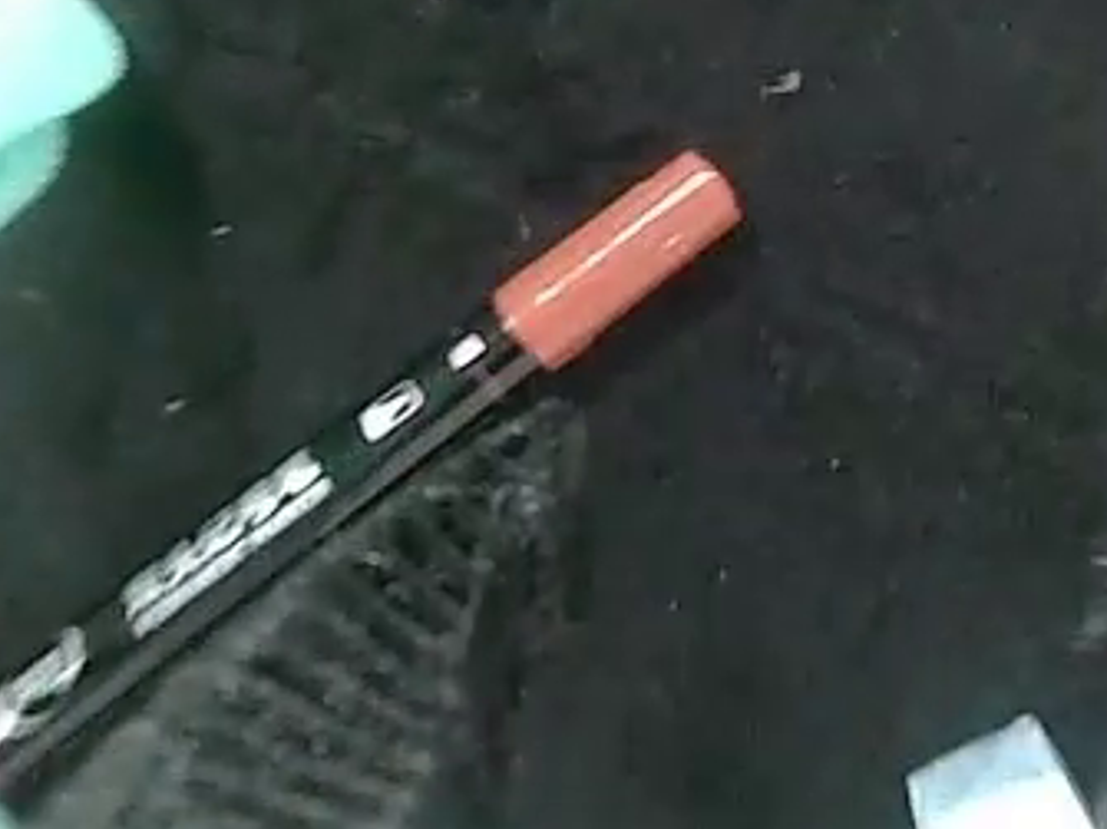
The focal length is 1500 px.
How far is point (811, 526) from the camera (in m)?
0.159
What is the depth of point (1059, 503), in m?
0.158
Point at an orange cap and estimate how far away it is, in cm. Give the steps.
Location: (669, 216)
Edges: (514, 339), (725, 180)
Apparent size = √((725 - 514)² + (339 - 180)²) = 264 px
True size ≈ 2.7 cm
Depth = focal length · true size / apparent size = 1500 · 2.7 / 264 = 15.3 cm
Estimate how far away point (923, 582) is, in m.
0.159
